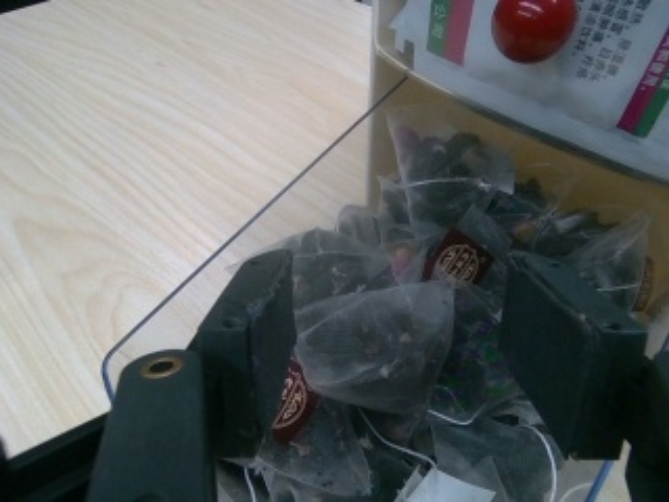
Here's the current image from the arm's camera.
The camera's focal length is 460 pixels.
Input: Is point column 373, row 431 nearer to the camera than point column 540, row 197, or the other way round?
Output: Closer: point column 373, row 431
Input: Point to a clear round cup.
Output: The camera can't see the clear round cup from here.
Input: Is a tea bag visible? (yes/no)
Output: yes
Input: Tell me the distance from the viewpoint to point column 155, row 243. Use inches.
Output: 9.6 inches.
